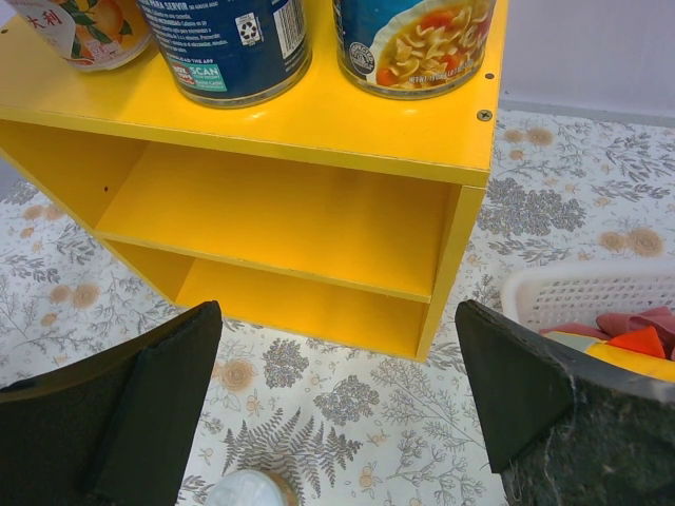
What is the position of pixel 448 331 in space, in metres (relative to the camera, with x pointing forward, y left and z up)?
(0.515, -0.134, -0.092)

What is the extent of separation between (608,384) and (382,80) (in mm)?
185

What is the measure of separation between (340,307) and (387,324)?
6.4 cm

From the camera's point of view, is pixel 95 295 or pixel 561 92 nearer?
pixel 95 295

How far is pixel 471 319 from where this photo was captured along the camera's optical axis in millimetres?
133

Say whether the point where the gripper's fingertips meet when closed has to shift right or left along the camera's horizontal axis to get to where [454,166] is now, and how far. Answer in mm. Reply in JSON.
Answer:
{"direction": "right", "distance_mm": 55}

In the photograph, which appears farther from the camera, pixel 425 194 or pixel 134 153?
pixel 134 153

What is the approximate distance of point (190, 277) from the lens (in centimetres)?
56.8

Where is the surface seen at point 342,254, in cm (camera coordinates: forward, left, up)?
(35.8, -0.1, 0.3)

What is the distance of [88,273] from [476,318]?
24.64 inches

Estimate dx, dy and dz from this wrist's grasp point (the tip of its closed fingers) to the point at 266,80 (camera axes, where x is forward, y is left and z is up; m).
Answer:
(0.072, 0.040, 0.114)

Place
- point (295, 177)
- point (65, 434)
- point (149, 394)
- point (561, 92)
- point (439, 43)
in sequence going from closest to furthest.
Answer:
1. point (65, 434)
2. point (149, 394)
3. point (439, 43)
4. point (295, 177)
5. point (561, 92)

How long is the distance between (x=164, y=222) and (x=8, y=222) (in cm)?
45.5

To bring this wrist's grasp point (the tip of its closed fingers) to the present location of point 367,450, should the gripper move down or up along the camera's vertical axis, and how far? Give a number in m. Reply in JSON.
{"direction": "down", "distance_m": 0.196}

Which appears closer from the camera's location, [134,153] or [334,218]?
[334,218]

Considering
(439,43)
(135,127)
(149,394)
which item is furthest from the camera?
(135,127)

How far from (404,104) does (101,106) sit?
17.8 centimetres

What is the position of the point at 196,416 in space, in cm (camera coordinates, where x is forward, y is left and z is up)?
(12.6, 4.4, -4.9)

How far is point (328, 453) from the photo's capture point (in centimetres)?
45.8

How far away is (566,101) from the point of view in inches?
27.10

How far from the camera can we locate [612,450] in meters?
0.064

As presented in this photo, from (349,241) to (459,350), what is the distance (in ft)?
0.761

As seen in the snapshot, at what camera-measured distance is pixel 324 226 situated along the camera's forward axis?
374 mm

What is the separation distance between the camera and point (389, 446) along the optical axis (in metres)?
0.457

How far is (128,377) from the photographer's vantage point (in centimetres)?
8.7

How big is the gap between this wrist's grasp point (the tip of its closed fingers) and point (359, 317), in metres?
0.377

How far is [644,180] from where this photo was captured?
0.598 m
